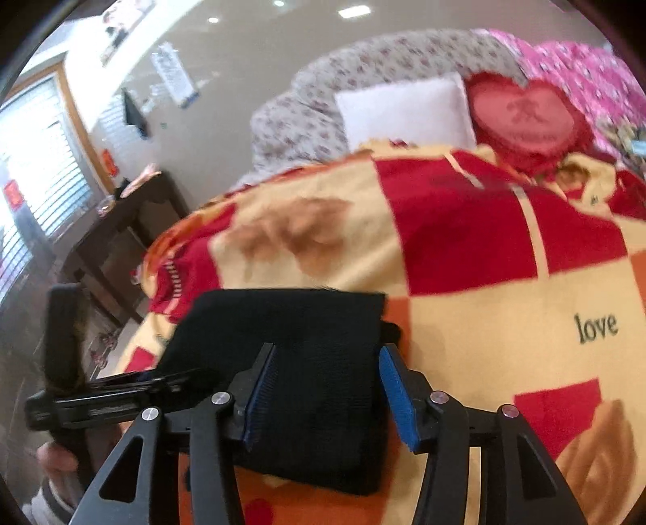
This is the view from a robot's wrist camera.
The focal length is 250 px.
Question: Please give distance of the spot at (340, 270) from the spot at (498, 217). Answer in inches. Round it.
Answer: It's about 6 in.

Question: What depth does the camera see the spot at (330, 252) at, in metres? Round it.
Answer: I'd say 0.25 m.

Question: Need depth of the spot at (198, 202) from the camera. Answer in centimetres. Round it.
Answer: Somewhere near 154 cm.

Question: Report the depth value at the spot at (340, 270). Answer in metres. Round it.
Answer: Looks like 0.24 m.

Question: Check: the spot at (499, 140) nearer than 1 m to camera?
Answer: yep

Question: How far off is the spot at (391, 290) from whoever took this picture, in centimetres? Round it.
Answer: 23 cm from the camera.

